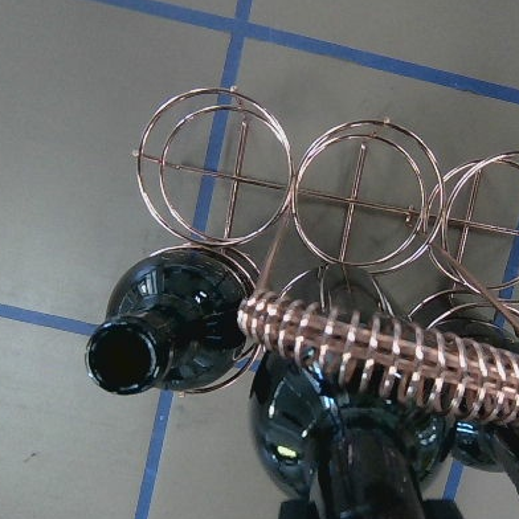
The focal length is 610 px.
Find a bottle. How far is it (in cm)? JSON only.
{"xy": [170, 335], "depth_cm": 22.6}
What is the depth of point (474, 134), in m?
0.45
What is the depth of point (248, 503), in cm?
49.5
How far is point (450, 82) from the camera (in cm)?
44.7
